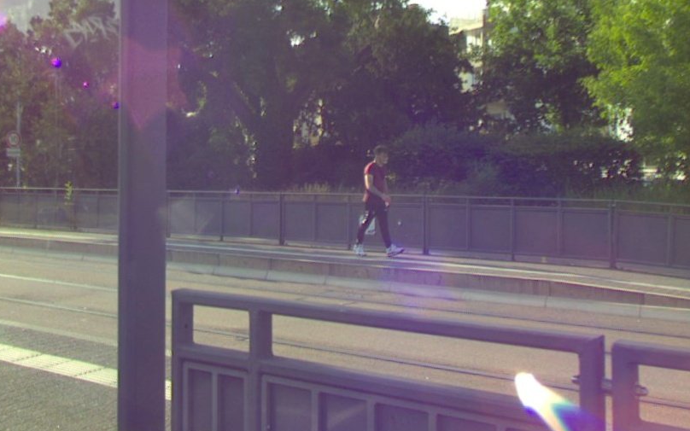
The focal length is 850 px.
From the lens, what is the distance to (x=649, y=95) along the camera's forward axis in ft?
81.8

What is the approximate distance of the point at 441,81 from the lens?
31496mm

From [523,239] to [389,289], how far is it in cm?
302

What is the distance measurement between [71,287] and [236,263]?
8.40 ft

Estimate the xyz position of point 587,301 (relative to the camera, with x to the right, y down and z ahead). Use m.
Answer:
(2.69, 0.93, 10.65)

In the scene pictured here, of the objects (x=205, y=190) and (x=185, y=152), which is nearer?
(x=205, y=190)

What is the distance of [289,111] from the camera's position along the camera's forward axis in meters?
32.5

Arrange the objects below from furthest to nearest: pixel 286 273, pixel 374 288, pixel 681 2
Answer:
pixel 681 2 → pixel 286 273 → pixel 374 288

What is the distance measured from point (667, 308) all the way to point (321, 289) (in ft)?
13.7

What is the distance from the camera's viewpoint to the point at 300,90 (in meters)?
32.6

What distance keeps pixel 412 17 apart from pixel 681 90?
59.7 ft

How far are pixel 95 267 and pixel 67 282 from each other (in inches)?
79.9

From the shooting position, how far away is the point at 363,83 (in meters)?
31.6

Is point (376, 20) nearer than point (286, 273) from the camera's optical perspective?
No

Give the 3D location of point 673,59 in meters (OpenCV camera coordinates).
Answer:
(8.16, -3.92, 23.54)

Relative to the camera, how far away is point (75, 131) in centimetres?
2986

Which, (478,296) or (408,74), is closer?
(478,296)

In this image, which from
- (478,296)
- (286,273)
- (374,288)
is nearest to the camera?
(478,296)

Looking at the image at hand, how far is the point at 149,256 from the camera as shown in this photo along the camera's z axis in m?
14.0

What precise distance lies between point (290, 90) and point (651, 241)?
22603 millimetres

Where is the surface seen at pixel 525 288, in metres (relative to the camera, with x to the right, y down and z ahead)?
(2.10, 0.83, 11.00)

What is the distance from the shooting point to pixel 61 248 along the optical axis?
49.4 feet

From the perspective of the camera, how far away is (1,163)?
243cm
